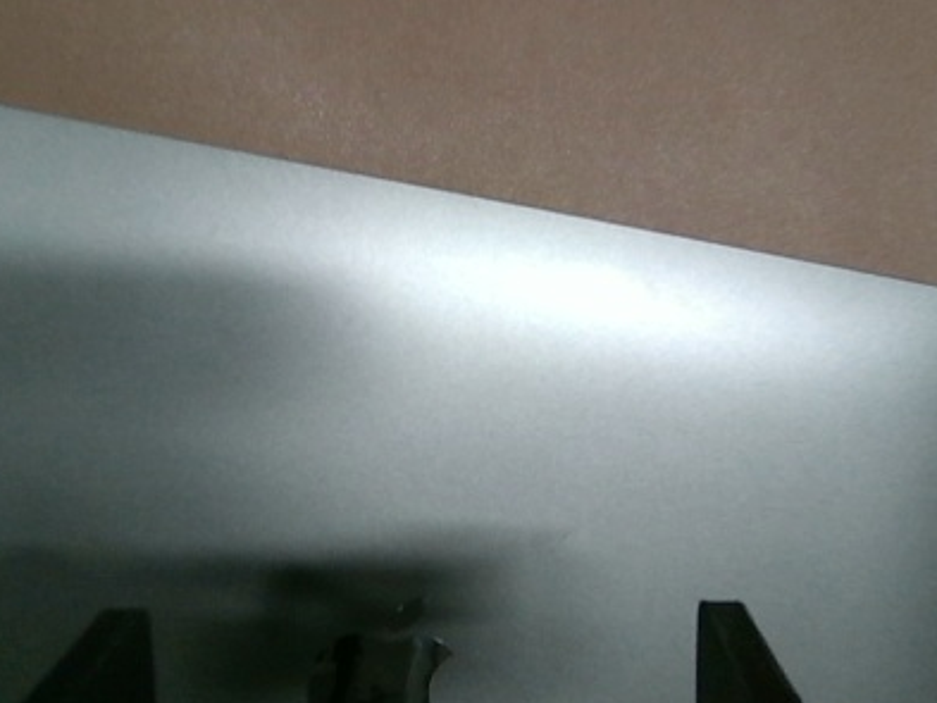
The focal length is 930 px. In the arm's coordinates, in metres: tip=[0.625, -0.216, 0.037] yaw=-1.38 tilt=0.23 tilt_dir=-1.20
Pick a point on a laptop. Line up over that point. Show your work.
Laptop: pixel (53, 370)
Where the gripper would land: (401, 554)
Gap right in the picture ≈ -0.068 m
Gap up in the picture ≈ 0.044 m
Picture right, in the arm's axes = (cos(yaw), sin(yaw)) = (cos(-1.38), sin(-1.38)) = (0.190, -0.982)
Picture up, in the arm's axes = (-sin(yaw), cos(yaw)) = (0.982, 0.190)
Move = gap right · picture right + gap up · picture up = -0.068 · (0.190, -0.982) + 0.044 · (0.982, 0.190) = (0.030, 0.075) m
Goal = tip + move = (0.625, -0.216) + (0.030, 0.075) = (0.655, -0.141) m
Length of the move = √(0.030² + 0.075²) = 0.081 m
Lined up already (within 0.02 m)? 0.081 ≥ 0.02, so no
